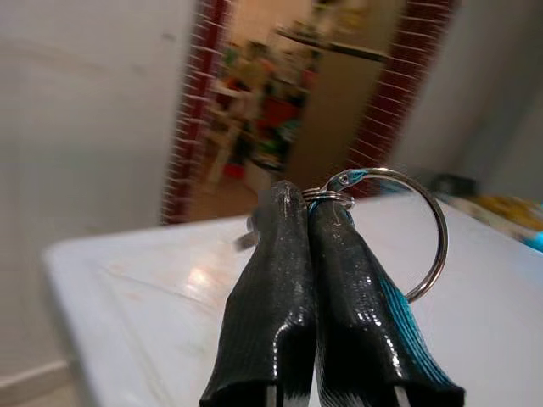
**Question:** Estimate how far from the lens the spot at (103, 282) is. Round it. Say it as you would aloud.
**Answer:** twenty-five centimetres

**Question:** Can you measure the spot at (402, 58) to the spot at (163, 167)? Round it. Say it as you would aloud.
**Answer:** sixty-six centimetres

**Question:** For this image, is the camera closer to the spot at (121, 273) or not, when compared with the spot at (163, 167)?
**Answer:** yes

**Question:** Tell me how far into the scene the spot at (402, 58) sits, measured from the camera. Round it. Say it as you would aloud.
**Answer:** eighty-six centimetres

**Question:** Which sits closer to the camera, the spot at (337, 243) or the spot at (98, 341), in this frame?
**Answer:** the spot at (337, 243)

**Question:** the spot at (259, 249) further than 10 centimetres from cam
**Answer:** no

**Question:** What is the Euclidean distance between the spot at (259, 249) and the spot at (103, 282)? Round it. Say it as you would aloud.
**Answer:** twenty-two centimetres

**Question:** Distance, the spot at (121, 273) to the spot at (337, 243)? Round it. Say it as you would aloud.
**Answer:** twenty-three centimetres

